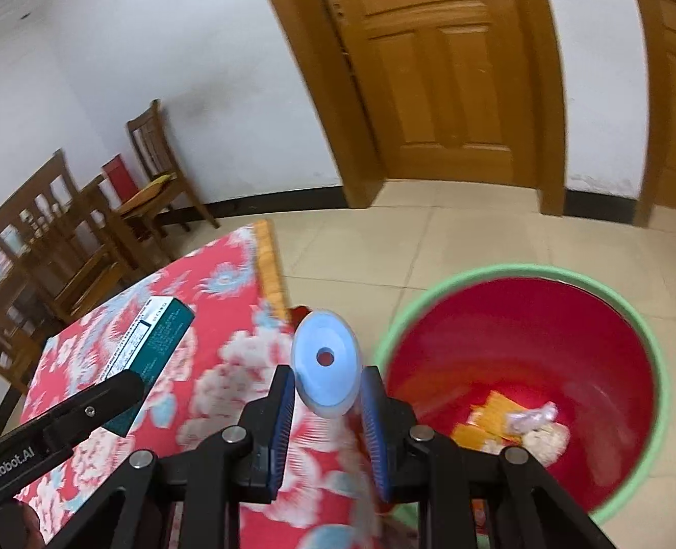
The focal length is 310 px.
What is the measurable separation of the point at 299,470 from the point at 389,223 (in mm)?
1234

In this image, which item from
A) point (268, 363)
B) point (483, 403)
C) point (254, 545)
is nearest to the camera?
point (254, 545)

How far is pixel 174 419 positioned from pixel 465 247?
107.3cm

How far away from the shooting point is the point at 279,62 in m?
1.08

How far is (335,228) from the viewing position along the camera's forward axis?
4.665 feet

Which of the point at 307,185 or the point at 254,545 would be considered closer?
the point at 254,545

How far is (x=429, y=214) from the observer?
1288 mm

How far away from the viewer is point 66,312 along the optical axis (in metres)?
0.87

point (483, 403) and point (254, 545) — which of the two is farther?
point (483, 403)

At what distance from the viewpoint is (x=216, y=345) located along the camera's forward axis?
28.8 cm

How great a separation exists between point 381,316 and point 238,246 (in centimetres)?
64.5

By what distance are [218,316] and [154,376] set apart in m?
0.17

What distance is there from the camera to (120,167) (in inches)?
70.74

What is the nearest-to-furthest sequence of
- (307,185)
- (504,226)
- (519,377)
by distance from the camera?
(519,377) → (504,226) → (307,185)

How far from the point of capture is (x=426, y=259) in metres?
1.10

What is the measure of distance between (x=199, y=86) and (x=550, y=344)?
5.663ft

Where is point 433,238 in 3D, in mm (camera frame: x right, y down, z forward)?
(368, -143, 1172)

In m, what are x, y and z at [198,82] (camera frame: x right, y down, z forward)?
(-0.699, -0.999, 1.272)

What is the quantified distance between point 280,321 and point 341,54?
137.3cm

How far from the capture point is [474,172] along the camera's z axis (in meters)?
1.33

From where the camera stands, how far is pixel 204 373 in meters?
0.26

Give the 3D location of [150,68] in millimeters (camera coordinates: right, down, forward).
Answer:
(-1045, -1207, 1264)

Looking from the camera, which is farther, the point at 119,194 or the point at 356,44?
the point at 119,194
